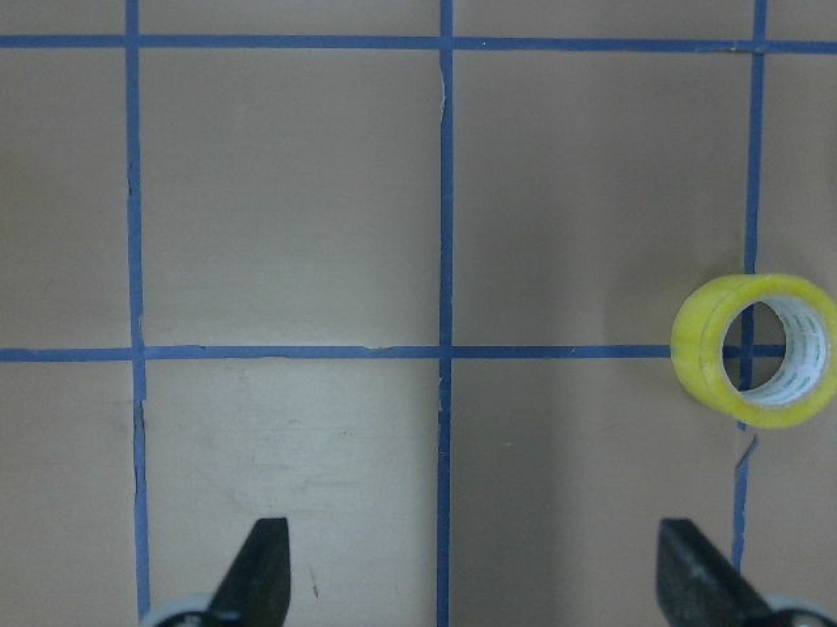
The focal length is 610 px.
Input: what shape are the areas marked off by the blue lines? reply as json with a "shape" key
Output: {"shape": "square"}
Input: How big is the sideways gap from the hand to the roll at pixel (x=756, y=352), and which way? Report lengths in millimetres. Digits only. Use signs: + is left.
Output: -257
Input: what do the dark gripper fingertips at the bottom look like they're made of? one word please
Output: rubber
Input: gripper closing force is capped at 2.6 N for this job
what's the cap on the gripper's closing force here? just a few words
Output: 2.6 N
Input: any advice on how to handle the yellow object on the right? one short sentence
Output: grip it gently by its outer sides or rim so it doesn't roll away.
